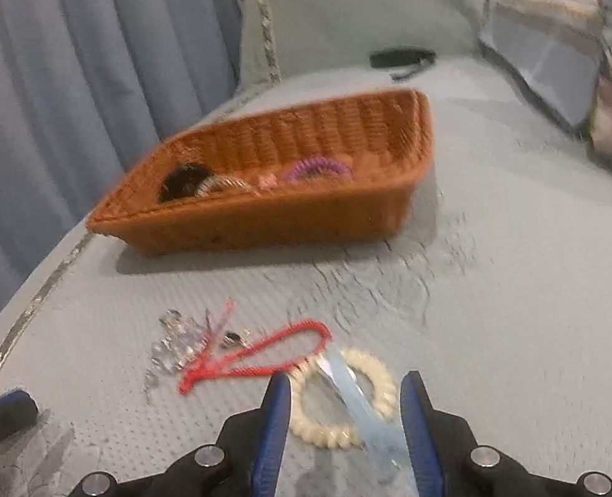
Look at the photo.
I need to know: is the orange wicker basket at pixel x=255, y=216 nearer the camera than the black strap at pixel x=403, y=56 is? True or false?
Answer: true
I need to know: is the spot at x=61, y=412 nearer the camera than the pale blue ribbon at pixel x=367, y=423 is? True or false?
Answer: false
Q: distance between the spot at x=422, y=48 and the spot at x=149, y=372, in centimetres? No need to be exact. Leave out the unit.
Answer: 108
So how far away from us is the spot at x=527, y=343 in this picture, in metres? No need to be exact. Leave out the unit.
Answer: 0.17
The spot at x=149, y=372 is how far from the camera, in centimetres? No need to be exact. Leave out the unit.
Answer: 22
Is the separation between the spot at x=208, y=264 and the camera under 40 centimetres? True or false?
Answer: true
